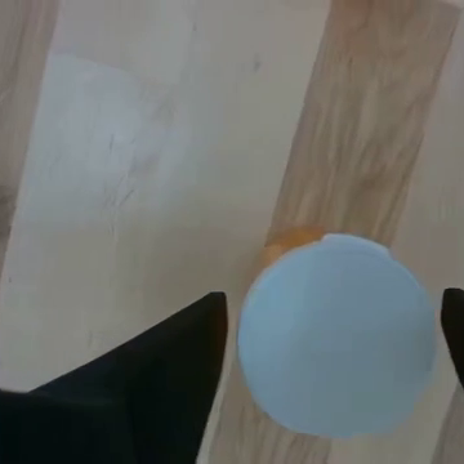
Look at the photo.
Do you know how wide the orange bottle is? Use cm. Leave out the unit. 4.4
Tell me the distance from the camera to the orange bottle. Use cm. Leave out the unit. 9.0
